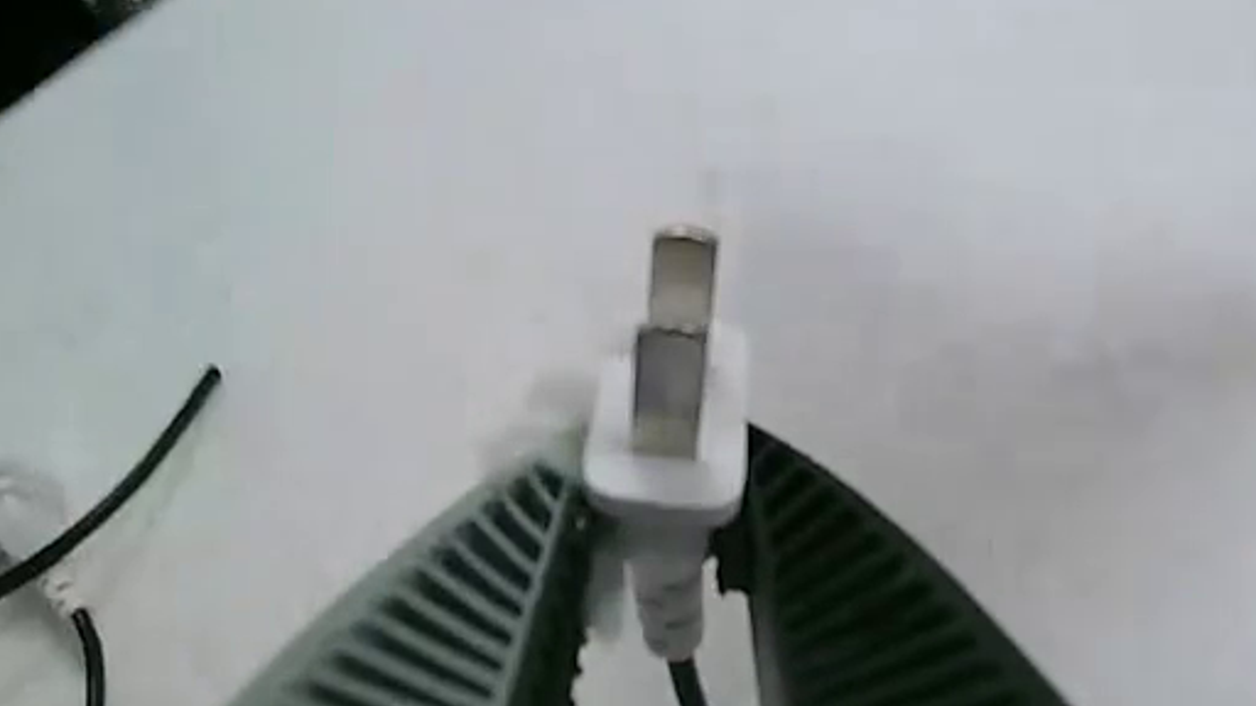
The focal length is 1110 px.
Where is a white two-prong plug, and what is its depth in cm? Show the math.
Position in the image: (666, 413)
Endpoints: (590, 440), (744, 447)
Size in pixels = √((744 - 590)² + (447 - 440)²) = 154 px
Actual size ≈ 1.7 cm
Distance = focal length · actual size / size in pixels = 1110 · 1.7 / 154 = 12.3 cm
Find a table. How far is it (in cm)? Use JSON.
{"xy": [1095, 28], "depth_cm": 29.5}
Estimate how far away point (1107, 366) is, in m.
0.251
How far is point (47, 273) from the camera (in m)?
0.302
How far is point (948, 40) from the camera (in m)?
0.299
